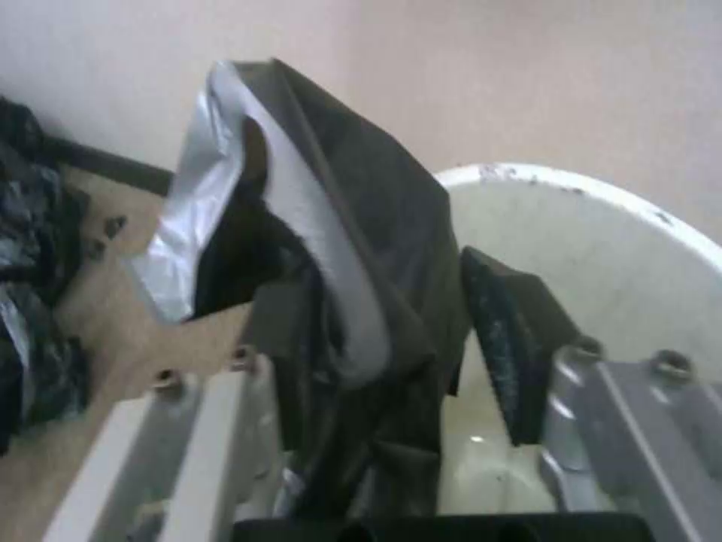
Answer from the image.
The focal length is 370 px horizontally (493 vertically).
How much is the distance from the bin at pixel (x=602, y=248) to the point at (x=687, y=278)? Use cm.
4.3 cm.
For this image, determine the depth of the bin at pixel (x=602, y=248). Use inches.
9.2 in.
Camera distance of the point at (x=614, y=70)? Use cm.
28.7 cm.
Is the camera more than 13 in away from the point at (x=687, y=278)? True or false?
False.
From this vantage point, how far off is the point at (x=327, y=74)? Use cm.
40.0 cm.
